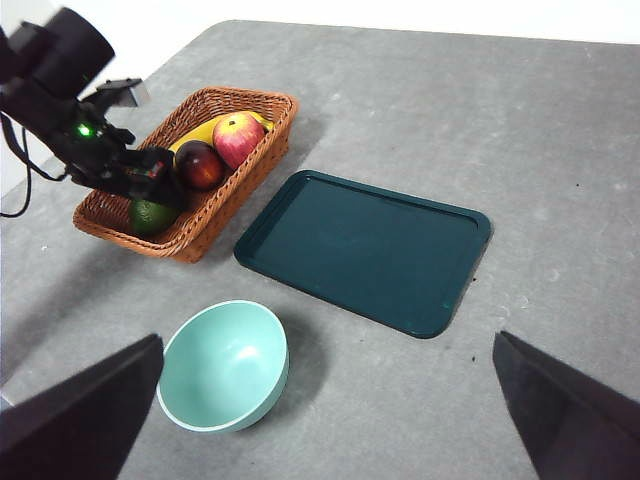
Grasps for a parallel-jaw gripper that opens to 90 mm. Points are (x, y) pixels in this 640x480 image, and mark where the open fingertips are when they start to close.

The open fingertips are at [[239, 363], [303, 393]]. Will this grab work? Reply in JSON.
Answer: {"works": true}

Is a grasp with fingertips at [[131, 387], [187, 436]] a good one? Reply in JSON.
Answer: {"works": false, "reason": "finger_hits_object"}

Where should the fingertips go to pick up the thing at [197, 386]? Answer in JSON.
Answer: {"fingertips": [[178, 442], [236, 378]]}

